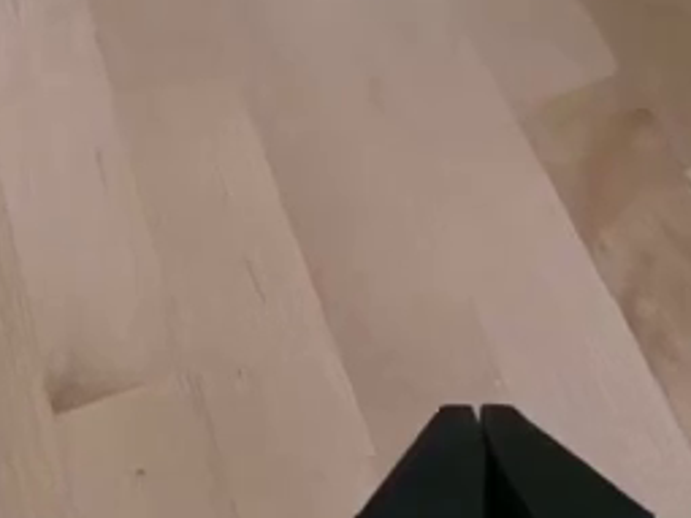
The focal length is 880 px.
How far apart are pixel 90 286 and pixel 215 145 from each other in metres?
0.069

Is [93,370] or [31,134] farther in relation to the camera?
[31,134]

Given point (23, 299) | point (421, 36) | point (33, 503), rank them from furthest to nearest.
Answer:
1. point (421, 36)
2. point (23, 299)
3. point (33, 503)

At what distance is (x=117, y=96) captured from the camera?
13.57 inches

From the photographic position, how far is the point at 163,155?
1.086 ft

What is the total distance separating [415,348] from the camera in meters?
0.290

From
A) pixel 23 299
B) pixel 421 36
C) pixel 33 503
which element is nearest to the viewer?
pixel 33 503

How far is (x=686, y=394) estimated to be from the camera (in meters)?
0.276

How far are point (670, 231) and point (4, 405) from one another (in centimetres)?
23.2

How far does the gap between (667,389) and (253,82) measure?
0.189 meters

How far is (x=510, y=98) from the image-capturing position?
33.3cm

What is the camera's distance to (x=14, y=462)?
28.0 centimetres

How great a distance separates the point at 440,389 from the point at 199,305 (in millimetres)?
87

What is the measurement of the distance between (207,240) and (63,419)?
0.252 feet

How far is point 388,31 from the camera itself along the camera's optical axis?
351mm

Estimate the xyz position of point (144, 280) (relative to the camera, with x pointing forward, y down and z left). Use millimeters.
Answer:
(308, 8, 69)

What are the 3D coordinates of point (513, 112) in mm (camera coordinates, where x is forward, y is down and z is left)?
(330, -55, -63)

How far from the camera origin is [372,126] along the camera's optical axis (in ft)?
1.087

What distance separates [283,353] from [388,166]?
0.264 feet

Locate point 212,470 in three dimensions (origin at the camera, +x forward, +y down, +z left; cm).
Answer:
(27.6, 6.6, 4.1)

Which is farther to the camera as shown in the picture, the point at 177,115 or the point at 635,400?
the point at 177,115

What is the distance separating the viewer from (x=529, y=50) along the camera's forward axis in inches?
13.51

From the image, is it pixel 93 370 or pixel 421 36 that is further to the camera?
pixel 421 36
